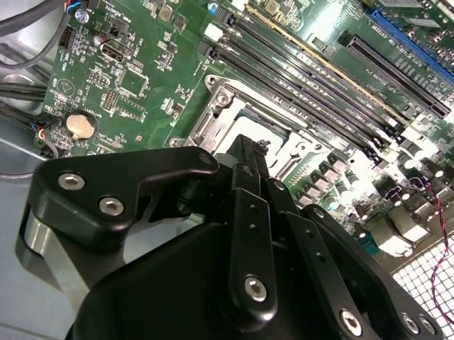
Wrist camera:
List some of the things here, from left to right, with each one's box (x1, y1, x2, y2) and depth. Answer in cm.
black cable: [0, 13, 71, 69]; 14.9 cm
black cable: [0, 43, 50, 84]; 19.7 cm
black cable: [0, 90, 45, 102]; 20.8 cm
black cable: [0, 82, 47, 94]; 20.5 cm
black cable: [0, 100, 35, 126]; 22.1 cm
green motherboard: [43, 0, 454, 228]; 19.1 cm
black expansion slot: [198, 42, 382, 165]; 19.4 cm
black memory slot: [223, 54, 369, 146]; 19.0 cm
black memory slot: [228, 35, 387, 148]; 18.4 cm
black memory slot: [236, 20, 399, 139]; 16.8 cm
black memory slot: [249, 6, 410, 121]; 16.6 cm
black expansion slot: [340, 33, 450, 118]; 16.6 cm

